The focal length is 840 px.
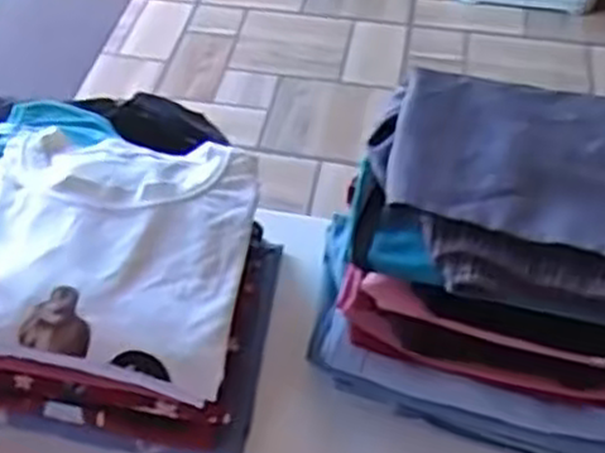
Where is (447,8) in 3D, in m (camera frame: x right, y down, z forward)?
(0.399, -0.617, 2.464)

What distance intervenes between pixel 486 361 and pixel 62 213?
31.7 centimetres

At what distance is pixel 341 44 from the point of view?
7.617 ft

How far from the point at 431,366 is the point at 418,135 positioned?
16.2cm

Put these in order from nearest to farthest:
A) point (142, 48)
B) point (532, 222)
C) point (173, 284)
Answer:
point (532, 222) < point (173, 284) < point (142, 48)

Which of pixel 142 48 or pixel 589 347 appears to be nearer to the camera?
pixel 589 347

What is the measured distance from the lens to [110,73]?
7.139 feet

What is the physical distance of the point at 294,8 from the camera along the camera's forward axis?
96.12 inches

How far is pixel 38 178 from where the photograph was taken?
0.657 m

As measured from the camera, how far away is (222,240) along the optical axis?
0.632 meters

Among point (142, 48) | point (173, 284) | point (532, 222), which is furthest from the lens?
point (142, 48)

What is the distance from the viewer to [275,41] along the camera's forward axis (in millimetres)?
2326

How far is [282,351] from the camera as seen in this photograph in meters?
0.733

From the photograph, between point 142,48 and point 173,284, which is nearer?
point 173,284

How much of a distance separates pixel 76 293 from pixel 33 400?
11.2 cm

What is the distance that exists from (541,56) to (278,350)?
1815mm

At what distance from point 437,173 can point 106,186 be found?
25.0 cm

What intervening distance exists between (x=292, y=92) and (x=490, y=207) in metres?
1.645

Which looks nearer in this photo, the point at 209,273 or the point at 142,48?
the point at 209,273

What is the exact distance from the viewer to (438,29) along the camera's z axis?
2.383 m

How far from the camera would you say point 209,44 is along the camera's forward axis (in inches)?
90.77

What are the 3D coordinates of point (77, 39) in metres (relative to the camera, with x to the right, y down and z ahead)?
(-0.622, -0.520, 2.261)

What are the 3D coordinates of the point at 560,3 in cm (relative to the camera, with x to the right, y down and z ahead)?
(68.1, -60.5, 241.0)
